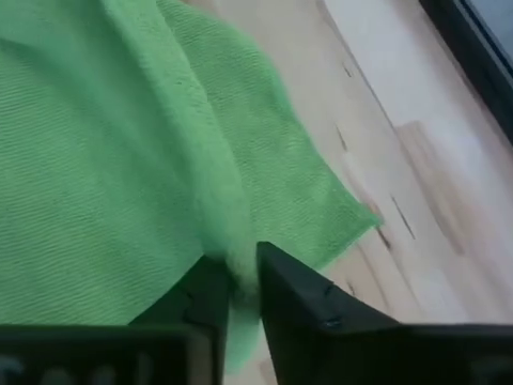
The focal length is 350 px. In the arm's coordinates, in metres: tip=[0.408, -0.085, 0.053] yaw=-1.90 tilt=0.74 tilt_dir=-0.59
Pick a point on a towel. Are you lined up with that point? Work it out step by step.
Towel: at (233, 255)
Going straight down, the gripper lands at: (201, 275)
Offset right in the image ≈ -0.007 m (measured in the arm's xy plane; from this camera angle, the point appears right of the landing spot)
Offset up in the image ≈ -0.004 m
Image right, in the arm's axes = (cos(yaw), sin(yaw)) = (cos(-1.90), sin(-1.90)) = (-0.323, -0.946)
Image up, in the arm's axes = (-sin(yaw), cos(yaw)) = (0.946, -0.323)
Move = offset right · image right + offset up · image up = -0.007 · (-0.323, -0.946) + (-0.004) · (0.946, -0.323) = (-0.002, 0.008) m
Target = tip + move = (0.408, -0.085) + (-0.002, 0.008) = (0.406, -0.077) m
Distance to move = √((-0.002)² + 0.008²) = 0.008 m
Lined up (within 0.02 m)? 0.008 < 0.02, so yes
